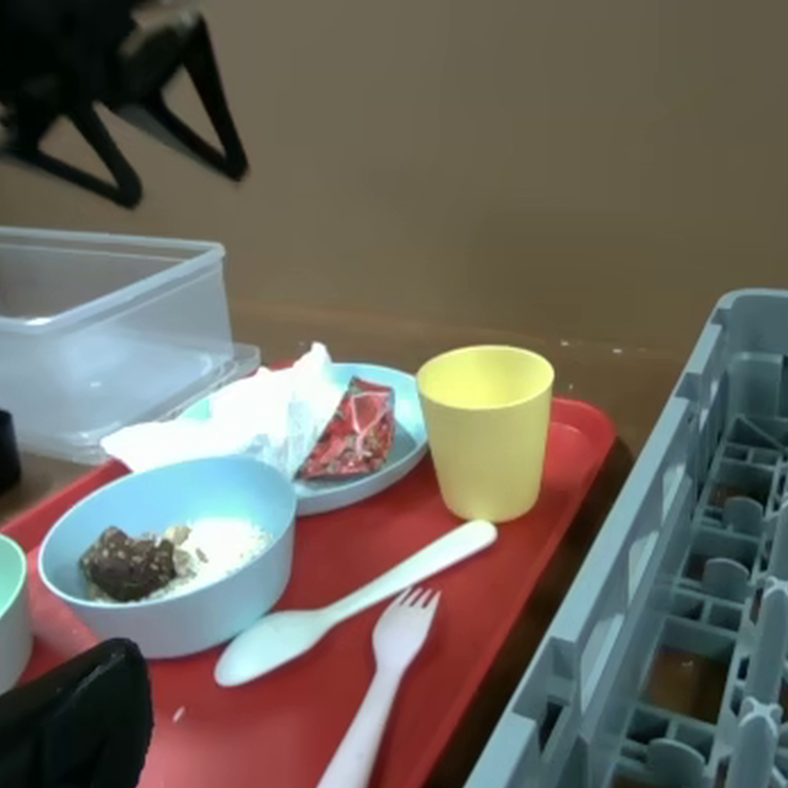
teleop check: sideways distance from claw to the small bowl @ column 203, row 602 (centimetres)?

Looks like 13.2 cm left.

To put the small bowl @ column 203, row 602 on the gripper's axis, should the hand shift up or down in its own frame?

Go down.

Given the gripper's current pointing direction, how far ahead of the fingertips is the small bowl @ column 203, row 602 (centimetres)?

Roughly 18.4 cm.

